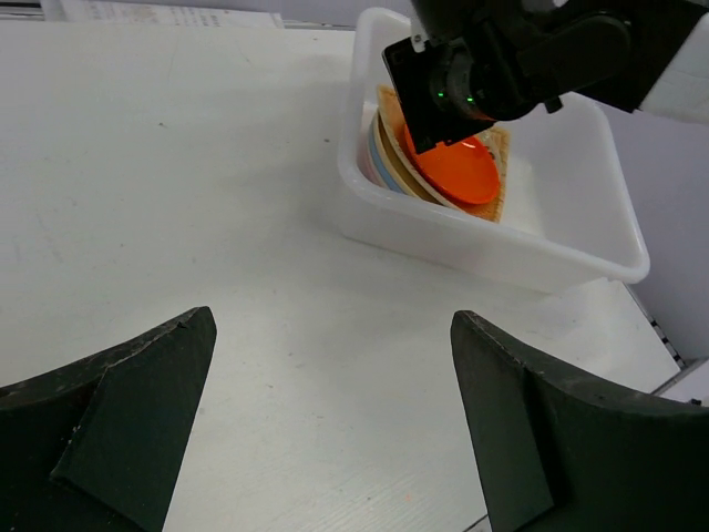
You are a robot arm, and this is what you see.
point (422, 167) vs point (520, 88) depth delta ... 9.2 inches.
depth separation point (51, 201) to point (657, 218) ... 9.9 inches.
point (657, 218)–point (707, 327) distance ... 7.0 inches.
point (524, 51) distance from lens ... 10.0 inches.
closest to lens, point (707, 327) or point (424, 142) ... Point (424, 142).
d(point (520, 88), point (51, 201)) ... 16.9 inches.
